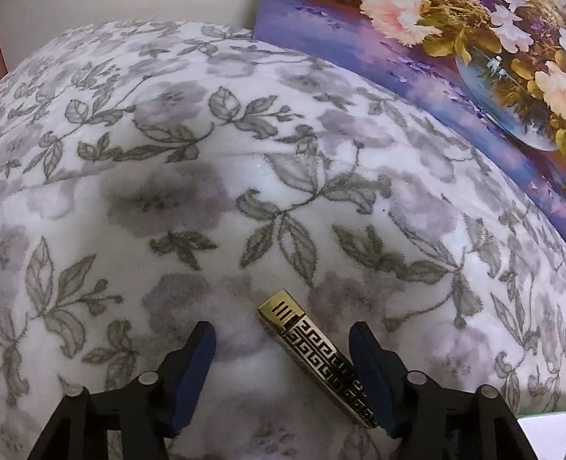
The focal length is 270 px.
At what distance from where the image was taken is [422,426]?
4.8 centimetres

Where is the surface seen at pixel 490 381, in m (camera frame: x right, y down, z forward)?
(0.155, 0.105, 0.125)

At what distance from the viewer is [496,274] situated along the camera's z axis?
0.546 ft

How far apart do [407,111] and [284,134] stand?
154 mm

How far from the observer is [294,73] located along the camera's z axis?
0.780 ft

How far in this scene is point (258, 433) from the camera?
99 mm

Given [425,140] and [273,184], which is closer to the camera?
[273,184]

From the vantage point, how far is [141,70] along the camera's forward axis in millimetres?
214

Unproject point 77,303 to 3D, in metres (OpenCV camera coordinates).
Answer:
(-0.114, 0.037, 0.110)

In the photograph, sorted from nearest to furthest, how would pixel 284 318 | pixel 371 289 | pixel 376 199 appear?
pixel 284 318
pixel 371 289
pixel 376 199

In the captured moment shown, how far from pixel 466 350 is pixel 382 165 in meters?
0.149

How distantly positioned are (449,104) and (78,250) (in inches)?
14.48

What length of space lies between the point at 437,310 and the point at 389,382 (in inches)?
3.88

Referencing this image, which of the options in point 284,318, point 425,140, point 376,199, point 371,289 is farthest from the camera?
point 425,140

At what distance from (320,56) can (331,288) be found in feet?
0.887

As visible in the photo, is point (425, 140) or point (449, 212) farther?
point (425, 140)

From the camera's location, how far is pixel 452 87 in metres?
0.220

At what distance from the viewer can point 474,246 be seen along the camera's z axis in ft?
0.555

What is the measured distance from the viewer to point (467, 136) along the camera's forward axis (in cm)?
25.0

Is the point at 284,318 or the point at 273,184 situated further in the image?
the point at 273,184

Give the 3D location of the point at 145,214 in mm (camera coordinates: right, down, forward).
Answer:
(-81, -11, 142)

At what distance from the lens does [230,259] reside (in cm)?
13.8

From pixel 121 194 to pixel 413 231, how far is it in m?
0.189
